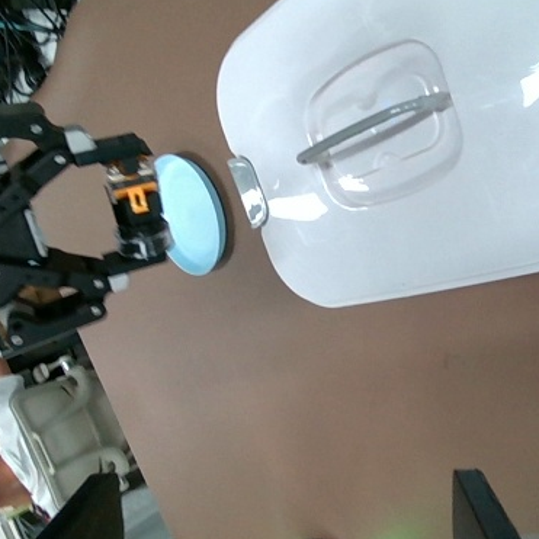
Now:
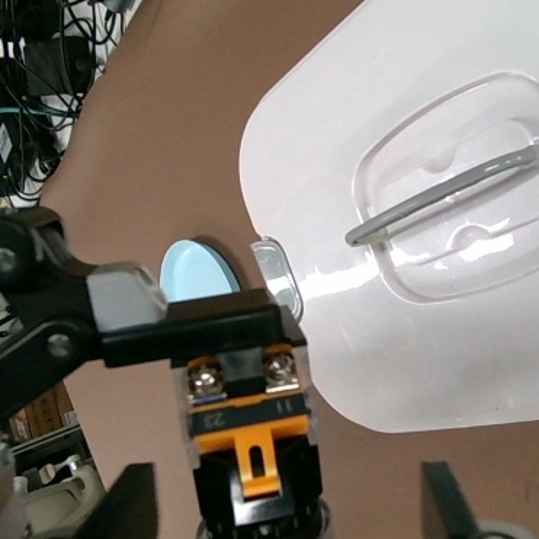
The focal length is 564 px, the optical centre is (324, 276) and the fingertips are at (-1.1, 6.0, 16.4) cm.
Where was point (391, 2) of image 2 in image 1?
out of view
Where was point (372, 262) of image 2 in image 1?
[319, 177]
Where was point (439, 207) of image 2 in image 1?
[365, 136]
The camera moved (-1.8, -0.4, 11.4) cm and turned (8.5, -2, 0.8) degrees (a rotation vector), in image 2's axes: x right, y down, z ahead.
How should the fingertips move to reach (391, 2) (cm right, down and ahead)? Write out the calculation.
Match in image 1: out of view, so can't triangulate
Estimated depth ~ 29.1 cm
Right of the camera ~ 3.5 cm
Down from the camera ~ -14.3 cm
Offset = (right, down, depth) - fingertips = (3.5, -14.3, 29.1) - (-1.1, 6.0, 16.4) = (4.6, -20.3, 12.7) cm
Between the fingers? no
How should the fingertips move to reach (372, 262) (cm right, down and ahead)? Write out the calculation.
Match in image 1: (319, 177)
Lens distortion: small
With the camera's turn undone = (319, 177) rotated by (-8.5, 2, -0.8) degrees = (338, 262)
Shift in x = 338 - 372 = -34 px
Pixels from centre = 338 - 324 = 14 px
Depth = (focal length * move right - pixels from centre * move ahead) / shift = (564 * (-1.8) - 14 * 11.4) / (-34) = (-1015.2 - 159.6) / (-34) = -1174.8 / (-34) = 34.6 cm
Right of the camera = (x - centre x) * depth / focal length = (372 - 324) * 34.6 / 564 = 2.9 cm
Down from the camera = (y - centre y) * depth / focal length = (262 - 276) * 34.6 / 564 = -0.9 cm
Offset = (right, down, depth) - fingertips = (2.9, -0.9, 34.6) - (-1.1, 6.0, 16.4) = (4.0, -6.9, 18.2) cm
Between the fingers? no
